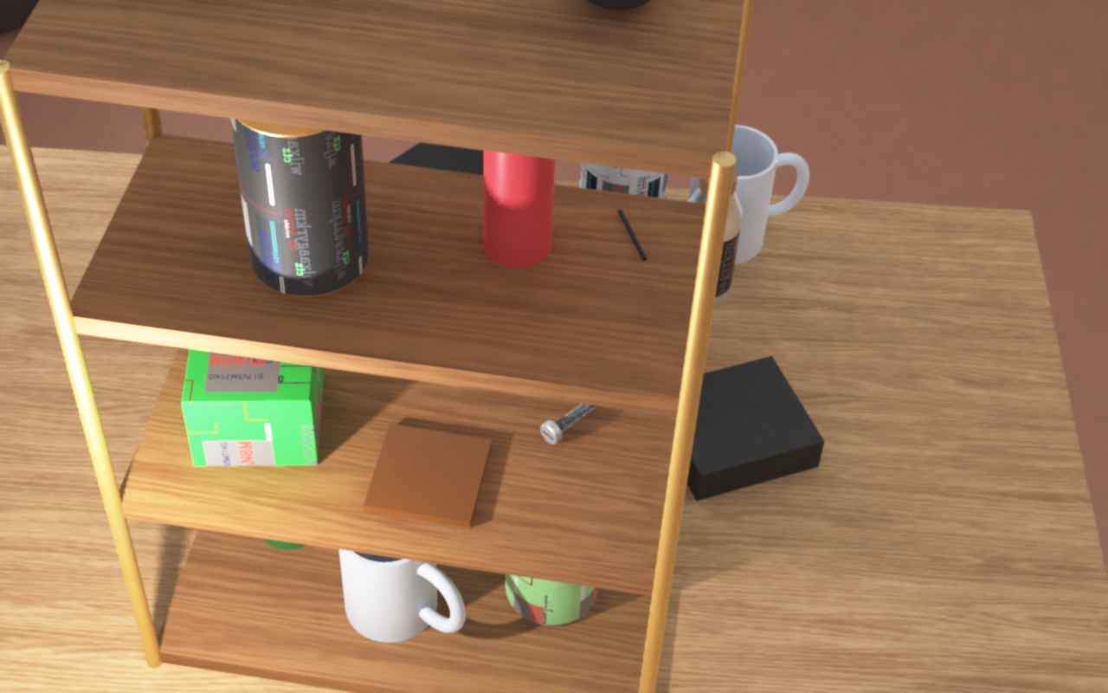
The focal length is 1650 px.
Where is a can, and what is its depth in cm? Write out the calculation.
Position in the image: (302, 206)
Edge pixels: (243, 209), (366, 201)
Apparent span = √((366 - 243)² + (209 - 201)²) = 123 px
Physical span ≈ 6.4 cm
Distance from the camera = focal length × physical span / apparent span = 1650 × 6.4 / 123 = 85.9 cm
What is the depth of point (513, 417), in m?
1.071
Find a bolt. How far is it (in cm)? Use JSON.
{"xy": [557, 428], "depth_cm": 104.7}
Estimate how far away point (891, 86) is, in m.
2.658
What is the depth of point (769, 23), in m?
2.761
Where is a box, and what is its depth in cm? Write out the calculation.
Position in the image: (251, 411)
Edge pixels: (182, 406), (320, 416)
Apparent span = √((320 - 182)² + (416 - 406)²) = 138 px
Physical span ≈ 8.4 cm
Distance from the camera = focal length × physical span / apparent span = 1650 × 8.4 / 138 = 100.4 cm
